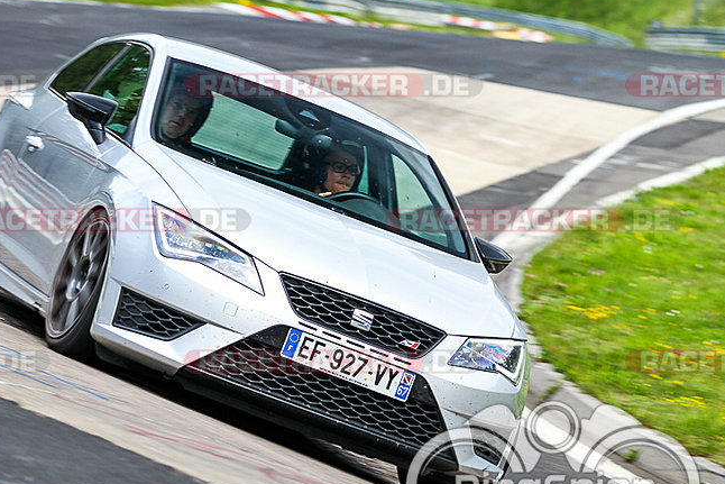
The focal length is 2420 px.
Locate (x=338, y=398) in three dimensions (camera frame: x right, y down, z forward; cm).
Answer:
(-10, 64, 1001)

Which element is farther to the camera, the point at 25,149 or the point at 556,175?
the point at 556,175

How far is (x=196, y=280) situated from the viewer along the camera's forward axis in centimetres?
998

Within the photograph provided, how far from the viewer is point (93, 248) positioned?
10.9 metres

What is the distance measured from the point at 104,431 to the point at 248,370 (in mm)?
1695

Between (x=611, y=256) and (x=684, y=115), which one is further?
(x=684, y=115)

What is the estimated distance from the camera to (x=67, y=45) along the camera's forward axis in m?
37.1

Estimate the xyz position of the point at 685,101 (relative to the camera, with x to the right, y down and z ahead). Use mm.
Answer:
(5591, -2431, 42090)

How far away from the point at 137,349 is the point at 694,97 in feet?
112

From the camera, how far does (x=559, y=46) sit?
5709 cm

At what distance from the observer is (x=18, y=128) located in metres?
13.8

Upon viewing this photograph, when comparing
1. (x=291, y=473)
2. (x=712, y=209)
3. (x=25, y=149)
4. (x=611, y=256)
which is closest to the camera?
(x=291, y=473)

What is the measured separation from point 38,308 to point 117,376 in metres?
1.14

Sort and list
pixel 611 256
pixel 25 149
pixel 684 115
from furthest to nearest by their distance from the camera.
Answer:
1. pixel 684 115
2. pixel 611 256
3. pixel 25 149

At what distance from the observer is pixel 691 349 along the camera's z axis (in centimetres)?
1777

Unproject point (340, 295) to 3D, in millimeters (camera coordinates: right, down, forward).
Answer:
(-91, 224, 10062)

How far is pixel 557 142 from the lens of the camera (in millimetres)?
33577

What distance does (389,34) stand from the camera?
2164 inches

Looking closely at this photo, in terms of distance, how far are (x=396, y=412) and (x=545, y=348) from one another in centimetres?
704

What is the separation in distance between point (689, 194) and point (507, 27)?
49410mm

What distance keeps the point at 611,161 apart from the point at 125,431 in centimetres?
2368

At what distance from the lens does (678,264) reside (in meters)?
22.5

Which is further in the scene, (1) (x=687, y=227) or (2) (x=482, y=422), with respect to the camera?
(1) (x=687, y=227)
